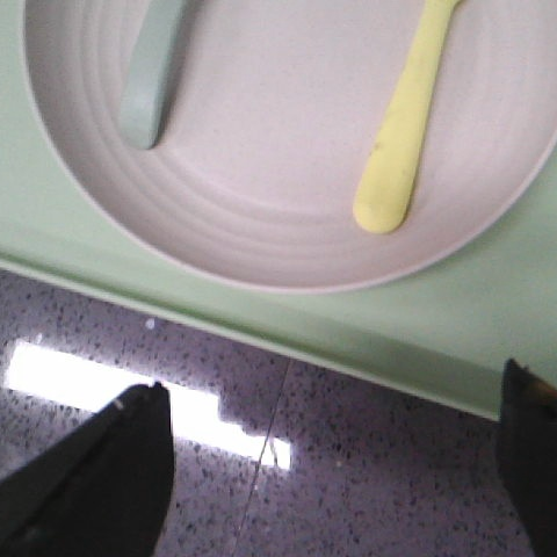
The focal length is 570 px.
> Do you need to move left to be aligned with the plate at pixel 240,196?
Yes
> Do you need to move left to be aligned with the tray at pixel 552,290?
No
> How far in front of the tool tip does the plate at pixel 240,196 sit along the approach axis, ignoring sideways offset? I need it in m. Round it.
0.14
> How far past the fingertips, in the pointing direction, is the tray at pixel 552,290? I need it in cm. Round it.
13
